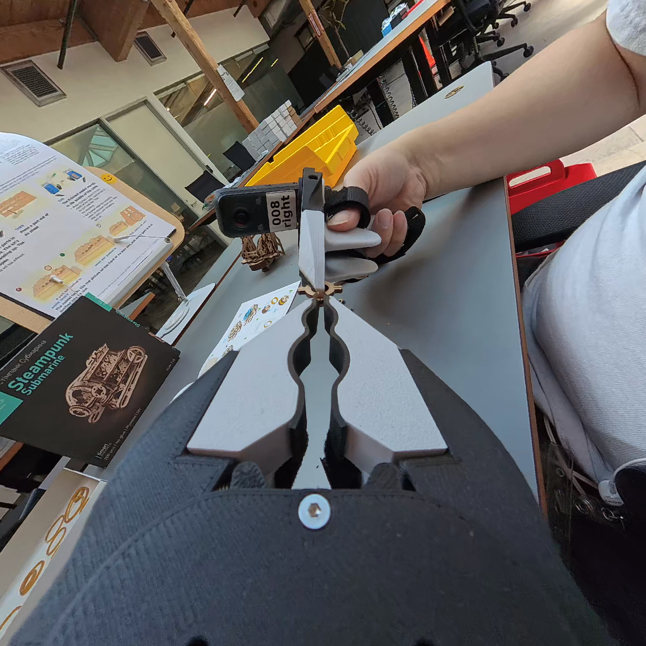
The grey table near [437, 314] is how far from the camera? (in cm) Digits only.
21.3

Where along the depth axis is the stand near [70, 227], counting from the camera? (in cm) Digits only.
50.5

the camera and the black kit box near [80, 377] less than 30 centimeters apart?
no

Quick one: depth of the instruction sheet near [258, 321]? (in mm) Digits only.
394

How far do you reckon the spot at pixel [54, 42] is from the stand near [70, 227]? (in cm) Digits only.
544.6

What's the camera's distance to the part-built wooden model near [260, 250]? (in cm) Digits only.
47.7

